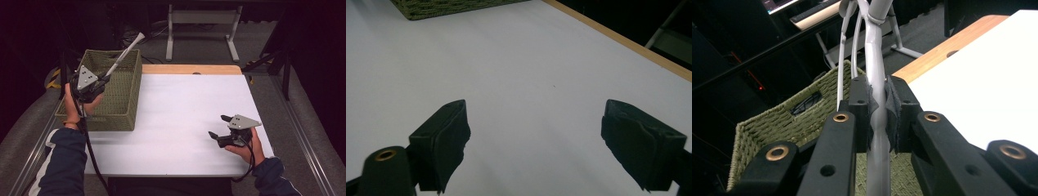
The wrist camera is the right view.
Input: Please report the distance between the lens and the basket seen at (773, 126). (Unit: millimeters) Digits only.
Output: 364
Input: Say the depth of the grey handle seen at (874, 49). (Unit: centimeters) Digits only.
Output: 12.6
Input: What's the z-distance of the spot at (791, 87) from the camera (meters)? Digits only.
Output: 1.628
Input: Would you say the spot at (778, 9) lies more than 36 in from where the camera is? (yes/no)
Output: Yes
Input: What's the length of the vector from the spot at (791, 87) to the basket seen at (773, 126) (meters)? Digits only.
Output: 1.365
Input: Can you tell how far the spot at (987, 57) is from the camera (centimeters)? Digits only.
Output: 42.8
